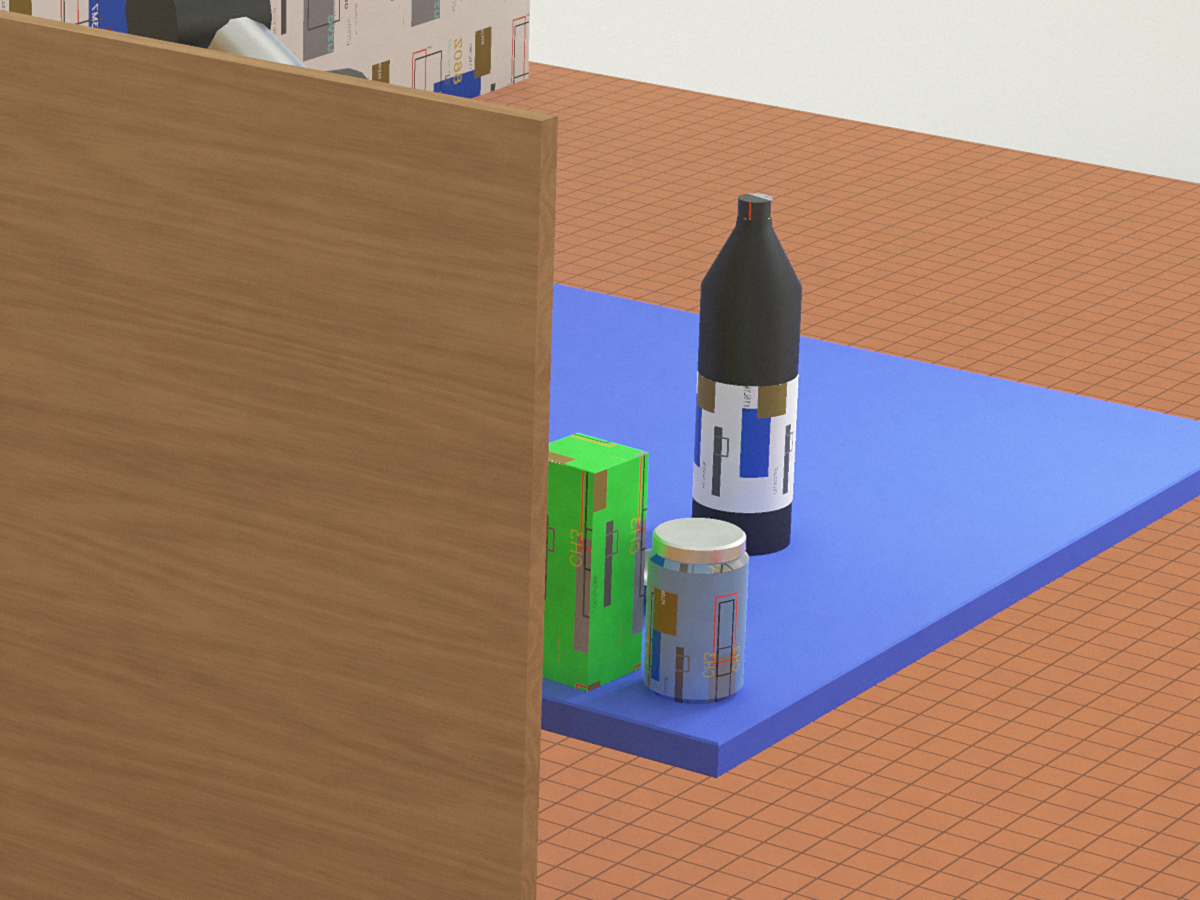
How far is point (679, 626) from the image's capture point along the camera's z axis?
3379mm

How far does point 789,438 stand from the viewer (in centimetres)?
372.5

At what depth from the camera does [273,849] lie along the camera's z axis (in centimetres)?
322.3

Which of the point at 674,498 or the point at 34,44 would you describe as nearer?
the point at 34,44

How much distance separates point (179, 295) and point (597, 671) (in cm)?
51.0

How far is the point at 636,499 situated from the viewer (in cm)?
341.5

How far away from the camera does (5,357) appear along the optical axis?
3249 mm

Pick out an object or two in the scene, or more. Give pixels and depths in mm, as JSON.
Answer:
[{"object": "jar", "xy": [696, 611], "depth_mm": 3373}, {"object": "box", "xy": [594, 561], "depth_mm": 3388}]

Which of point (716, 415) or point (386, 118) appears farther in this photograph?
point (716, 415)

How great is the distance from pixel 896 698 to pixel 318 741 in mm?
2588

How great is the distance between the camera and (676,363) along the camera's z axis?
14.006ft

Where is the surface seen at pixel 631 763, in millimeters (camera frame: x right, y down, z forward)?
(40, 398, 5446)

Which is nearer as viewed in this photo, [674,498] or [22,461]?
[22,461]

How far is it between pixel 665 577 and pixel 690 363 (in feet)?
3.006

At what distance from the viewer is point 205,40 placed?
3.486 m

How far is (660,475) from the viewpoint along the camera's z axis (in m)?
3.938

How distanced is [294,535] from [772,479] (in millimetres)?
697

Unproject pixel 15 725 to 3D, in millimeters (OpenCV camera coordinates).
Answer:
(-455, 215, 3341)
